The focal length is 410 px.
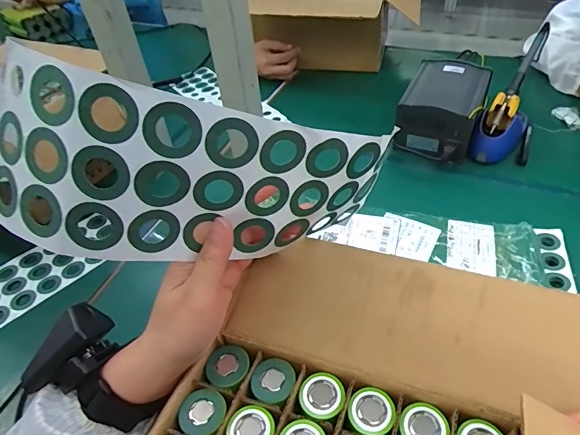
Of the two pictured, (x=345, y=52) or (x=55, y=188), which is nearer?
(x=55, y=188)

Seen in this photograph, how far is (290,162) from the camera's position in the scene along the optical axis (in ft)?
0.888

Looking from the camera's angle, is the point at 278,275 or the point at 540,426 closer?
the point at 540,426

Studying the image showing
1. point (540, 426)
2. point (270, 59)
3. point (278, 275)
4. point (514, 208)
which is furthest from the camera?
point (270, 59)

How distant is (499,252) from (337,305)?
1.024 ft

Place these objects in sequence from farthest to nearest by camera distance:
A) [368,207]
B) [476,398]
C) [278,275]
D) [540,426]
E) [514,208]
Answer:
1. [368,207]
2. [514,208]
3. [278,275]
4. [476,398]
5. [540,426]

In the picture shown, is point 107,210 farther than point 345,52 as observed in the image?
No

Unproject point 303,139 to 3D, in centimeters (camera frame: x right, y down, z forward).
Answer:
(0.9, -5.0, 26.4)

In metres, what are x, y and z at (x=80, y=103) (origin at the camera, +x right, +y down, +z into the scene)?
(-0.114, -0.062, 0.229)

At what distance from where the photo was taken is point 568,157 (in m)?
0.680

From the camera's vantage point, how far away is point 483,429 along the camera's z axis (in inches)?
10.41

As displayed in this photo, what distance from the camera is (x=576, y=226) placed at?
0.571 m

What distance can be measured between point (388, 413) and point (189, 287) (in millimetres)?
161

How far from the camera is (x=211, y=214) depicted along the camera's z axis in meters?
0.273

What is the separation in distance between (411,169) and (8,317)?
0.645m

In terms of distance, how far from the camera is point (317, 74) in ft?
3.174

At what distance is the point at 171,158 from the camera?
0.240 metres

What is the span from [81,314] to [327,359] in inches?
7.28

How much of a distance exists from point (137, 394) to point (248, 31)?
1.404 feet

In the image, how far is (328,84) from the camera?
974 millimetres

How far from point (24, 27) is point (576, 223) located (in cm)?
127.2

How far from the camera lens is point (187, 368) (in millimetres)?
306

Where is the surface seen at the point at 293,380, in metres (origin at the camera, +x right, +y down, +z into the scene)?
(0.003, 0.120, 0.302)
